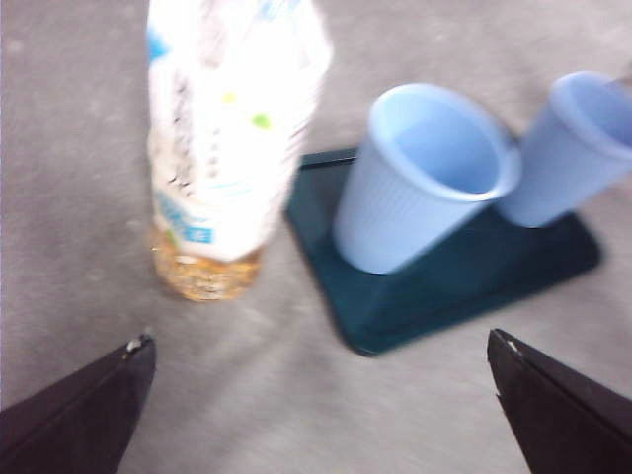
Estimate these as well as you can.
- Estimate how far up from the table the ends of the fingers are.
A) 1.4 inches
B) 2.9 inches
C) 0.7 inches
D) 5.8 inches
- D
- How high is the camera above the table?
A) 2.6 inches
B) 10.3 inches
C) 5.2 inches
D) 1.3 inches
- B
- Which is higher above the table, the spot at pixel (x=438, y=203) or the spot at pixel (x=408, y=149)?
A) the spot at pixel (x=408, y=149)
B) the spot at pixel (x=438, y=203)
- B
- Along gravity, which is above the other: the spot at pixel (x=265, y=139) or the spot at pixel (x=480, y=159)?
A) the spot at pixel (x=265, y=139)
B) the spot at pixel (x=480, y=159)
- A
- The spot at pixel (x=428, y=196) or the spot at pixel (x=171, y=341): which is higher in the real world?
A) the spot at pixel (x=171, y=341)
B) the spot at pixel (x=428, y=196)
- B
